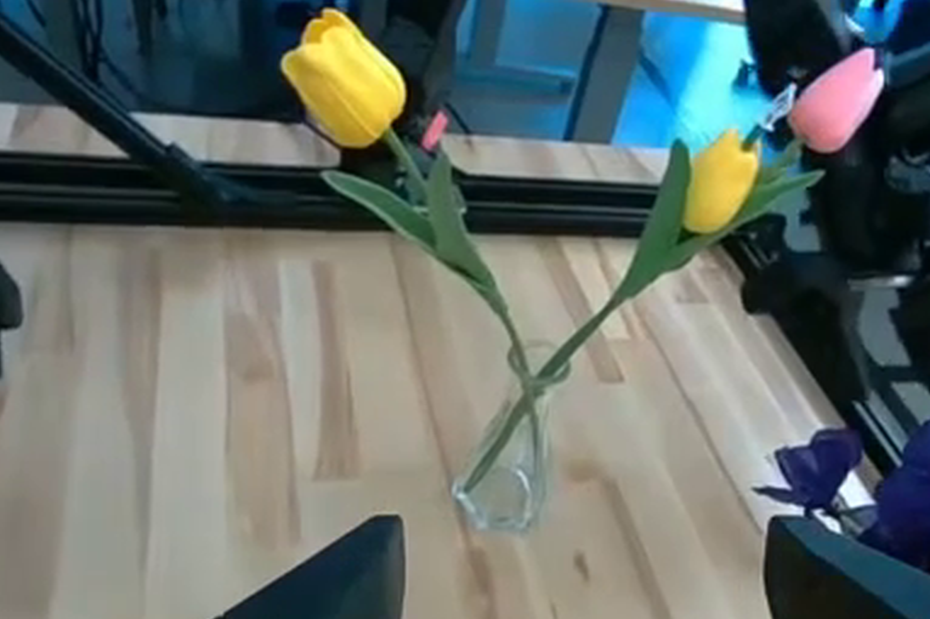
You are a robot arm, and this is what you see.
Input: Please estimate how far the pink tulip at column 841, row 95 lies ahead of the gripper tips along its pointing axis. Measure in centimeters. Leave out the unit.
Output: 30.5
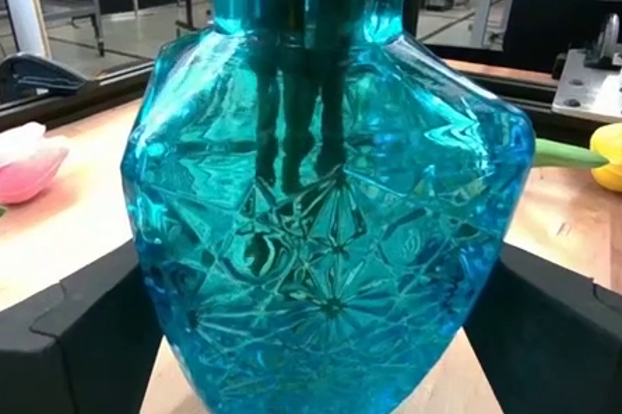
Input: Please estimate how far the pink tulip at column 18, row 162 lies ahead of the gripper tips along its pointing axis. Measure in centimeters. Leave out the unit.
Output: 10.3
